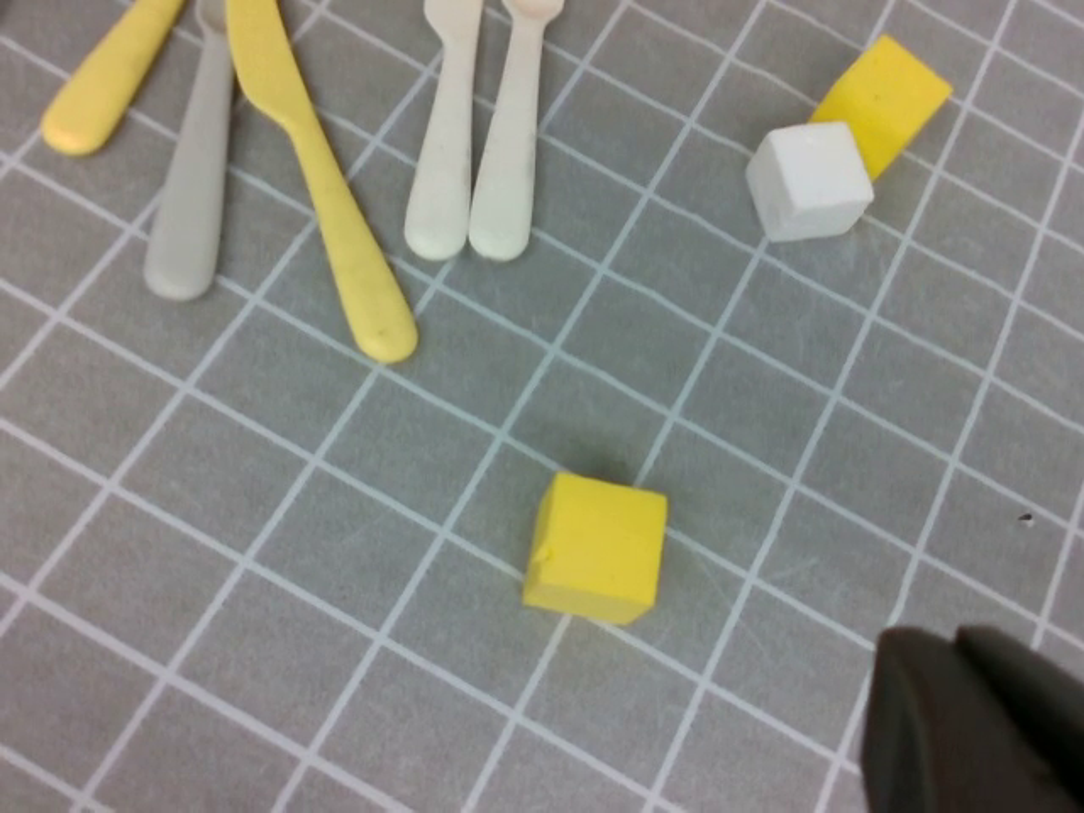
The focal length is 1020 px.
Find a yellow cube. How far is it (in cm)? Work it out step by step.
Location: (593, 547)
Edges: (534, 536), (661, 565)
Size in pixels = sqrt((661 - 534)^2 + (565 - 536)^2) = 130 px
Actual size: about 4.0 cm
Depth = focal length * actual size / size in pixels = 1020 * 4.0 / 130 = 31.4 cm
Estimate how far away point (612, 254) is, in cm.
38.9
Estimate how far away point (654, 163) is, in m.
0.408
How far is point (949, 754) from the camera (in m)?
0.089
